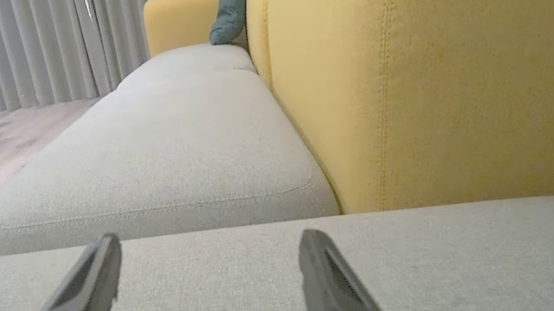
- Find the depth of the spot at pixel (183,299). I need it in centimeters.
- About 30.4 cm.
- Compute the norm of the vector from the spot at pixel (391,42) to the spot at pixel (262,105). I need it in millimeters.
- roughly 528 mm
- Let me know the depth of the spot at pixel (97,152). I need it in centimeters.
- I'd estimate 73.6 cm.
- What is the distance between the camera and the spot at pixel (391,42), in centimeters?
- The camera is 51.6 cm from the spot at pixel (391,42).
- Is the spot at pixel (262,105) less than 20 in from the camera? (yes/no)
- No.
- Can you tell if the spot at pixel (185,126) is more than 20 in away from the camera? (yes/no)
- Yes.
